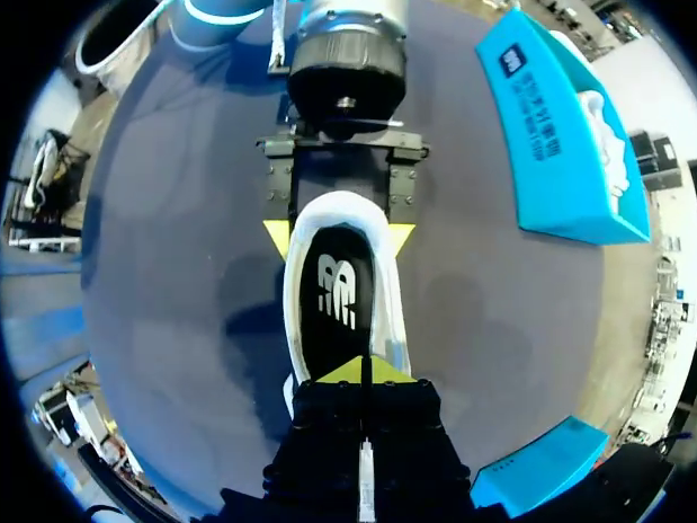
[request] Tell me which of the black insole at pixel 336,291 and the surface at 296,192 is more distant from the lens.
[reply] the surface at 296,192
[request] Tell me which of the surface at 428,132 and the surface at 178,283 is more distant from the lens.
[reply] the surface at 428,132
[request] Tell me which of the surface at 353,316 and the surface at 466,286 is more distant from the lens.
[reply] the surface at 466,286
[request] Tell me which of the surface at 419,216 and the surface at 349,99 is more distant from the lens.
[reply] the surface at 419,216
